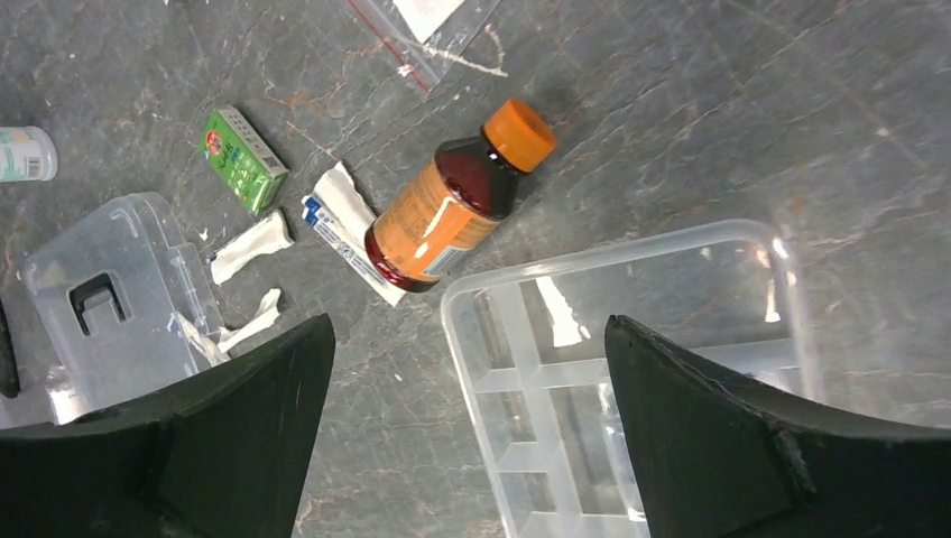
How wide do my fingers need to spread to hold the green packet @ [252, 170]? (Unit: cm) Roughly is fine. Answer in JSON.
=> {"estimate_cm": 3}
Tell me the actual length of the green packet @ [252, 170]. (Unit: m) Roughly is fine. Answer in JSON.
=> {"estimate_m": 0.06}
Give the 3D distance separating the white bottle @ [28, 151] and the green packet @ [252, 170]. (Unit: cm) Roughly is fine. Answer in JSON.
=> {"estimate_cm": 26}
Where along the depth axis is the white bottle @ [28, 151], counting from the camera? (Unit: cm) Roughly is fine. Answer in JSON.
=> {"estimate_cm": 40}
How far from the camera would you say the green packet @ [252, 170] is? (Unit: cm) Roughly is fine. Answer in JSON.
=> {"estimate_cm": 29}
